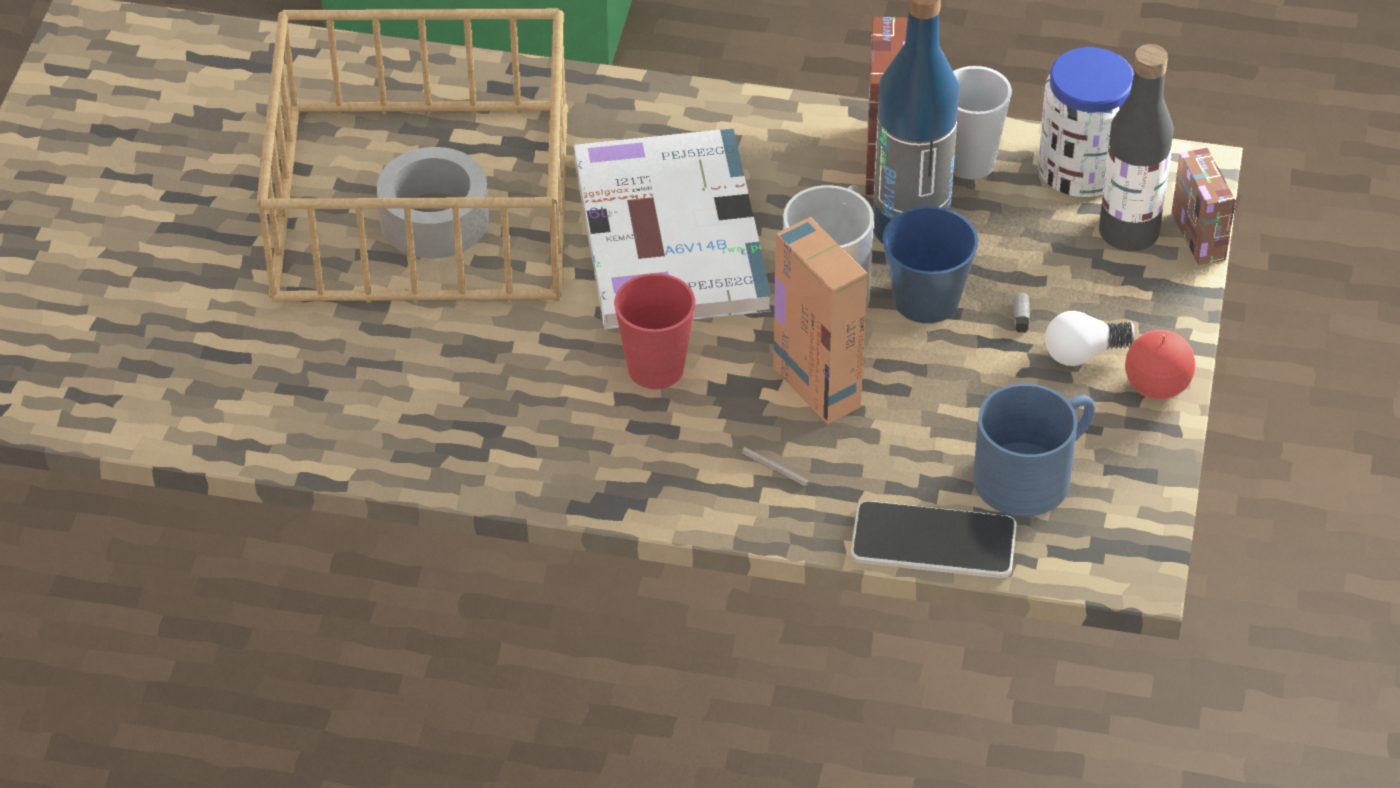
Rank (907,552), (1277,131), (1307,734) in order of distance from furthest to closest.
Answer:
(1277,131) > (1307,734) > (907,552)

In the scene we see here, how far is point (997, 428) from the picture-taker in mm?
3147

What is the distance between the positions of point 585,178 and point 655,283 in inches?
8.85

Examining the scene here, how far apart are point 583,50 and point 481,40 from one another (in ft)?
0.472

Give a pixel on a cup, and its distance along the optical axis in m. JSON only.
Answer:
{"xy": [929, 261], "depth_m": 3.306}

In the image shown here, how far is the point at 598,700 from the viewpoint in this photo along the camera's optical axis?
3965 millimetres

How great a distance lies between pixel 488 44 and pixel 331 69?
3.860ft

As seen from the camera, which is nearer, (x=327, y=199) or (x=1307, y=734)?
(x=327, y=199)

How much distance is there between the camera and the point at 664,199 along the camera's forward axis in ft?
11.039

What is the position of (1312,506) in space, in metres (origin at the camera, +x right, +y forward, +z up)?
(0.747, 4.161, -0.137)

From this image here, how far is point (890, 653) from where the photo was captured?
401.0 cm

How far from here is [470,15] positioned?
3.380 m

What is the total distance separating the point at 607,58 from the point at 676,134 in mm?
1258

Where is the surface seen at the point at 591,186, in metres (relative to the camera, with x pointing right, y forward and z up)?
(-0.107, 3.377, 0.205)

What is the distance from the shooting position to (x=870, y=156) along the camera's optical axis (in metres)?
3.358

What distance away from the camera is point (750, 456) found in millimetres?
3160

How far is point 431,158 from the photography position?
3367mm

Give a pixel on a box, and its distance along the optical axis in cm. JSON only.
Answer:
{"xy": [819, 319], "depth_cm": 310.7}

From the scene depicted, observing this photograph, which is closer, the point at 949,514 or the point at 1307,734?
the point at 949,514
